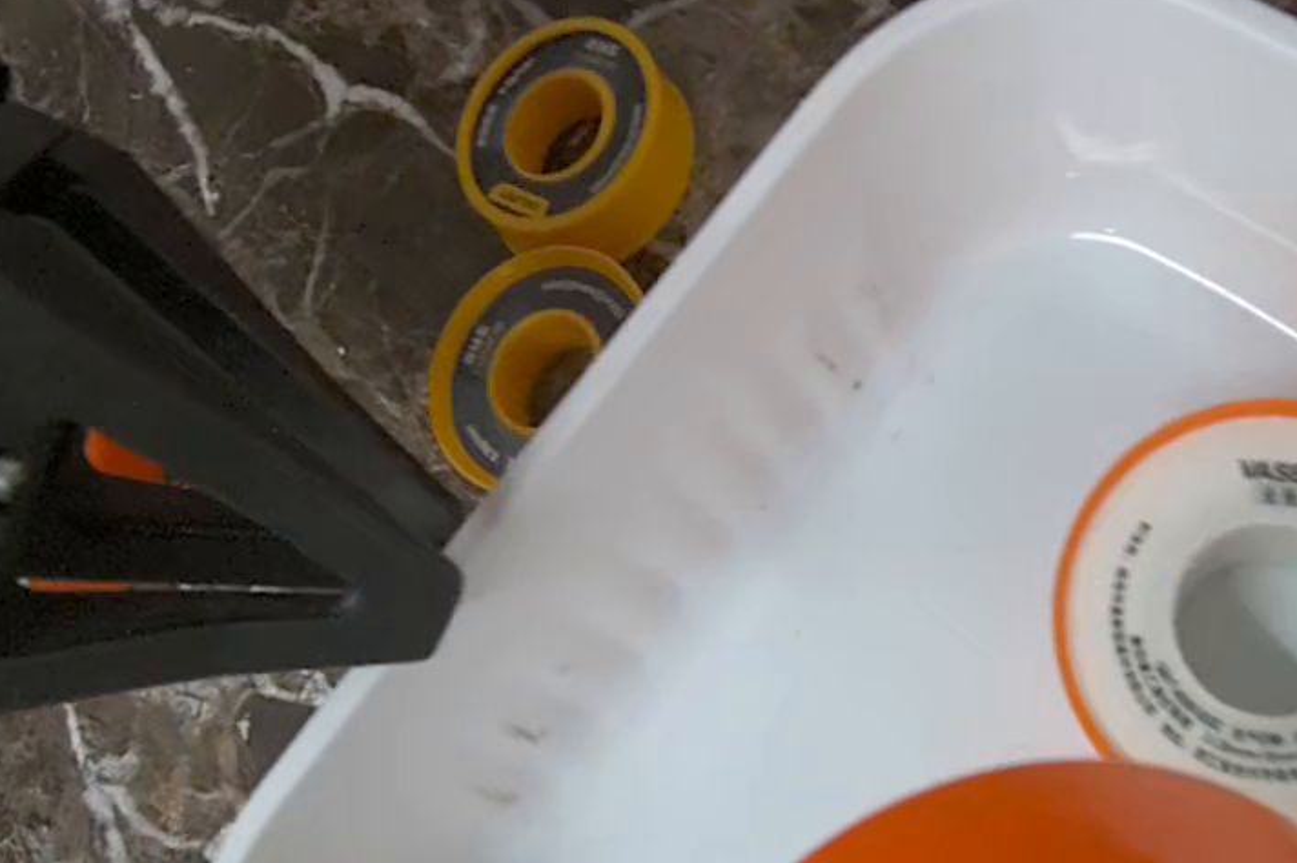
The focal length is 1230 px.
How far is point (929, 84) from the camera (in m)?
0.221
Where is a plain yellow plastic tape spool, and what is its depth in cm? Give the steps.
Pixel: (578, 130)
Opposite edges: (495, 229), (656, 68)
Size in pixels = sqrt((656 - 495)^2 + (229 - 68)^2) = 228 px
Real size: about 5.2 cm
Distance from the camera = focal length * real size / size in pixels = 1230 * 5.2 / 228 = 28.1 cm
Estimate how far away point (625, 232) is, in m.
0.290
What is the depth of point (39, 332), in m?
0.146
